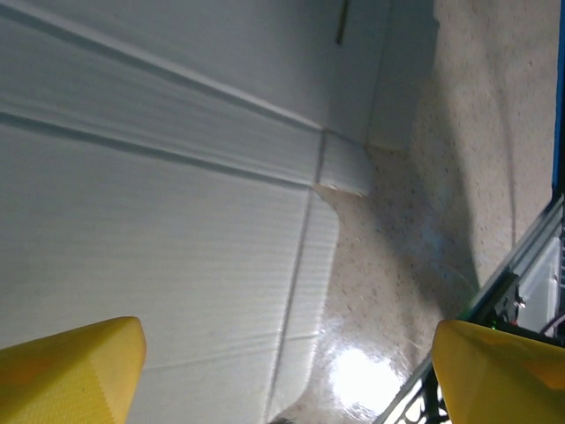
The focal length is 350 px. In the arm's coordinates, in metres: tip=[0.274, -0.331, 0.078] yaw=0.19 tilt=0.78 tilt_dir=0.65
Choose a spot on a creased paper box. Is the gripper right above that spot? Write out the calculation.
Creased paper box: pixel (177, 177)
Going straight down, the gripper lands at: (183, 276)
Gap right in the image ≈ -0.001 m
Gap up in the image ≈ 0.041 m
Image right, in the arm's axes = (cos(yaw), sin(yaw)) = (cos(0.19), sin(0.19)) = (0.982, 0.189)
Image up, in the arm's axes = (-sin(yaw), cos(yaw)) = (-0.189, 0.982)
Move = gap right × image right + gap up × image up = -0.001 × (0.982, 0.189) + 0.041 × (-0.189, 0.982) = (-0.009, 0.040) m
New position = tip + move = (0.274, -0.331) + (-0.009, 0.040) = (0.265, -0.291) m
Distance to move = √((-0.009)² + 0.040²) = 0.041 m
Lined up (within 0.02 m)? 0.041 ≥ 0.02, so no
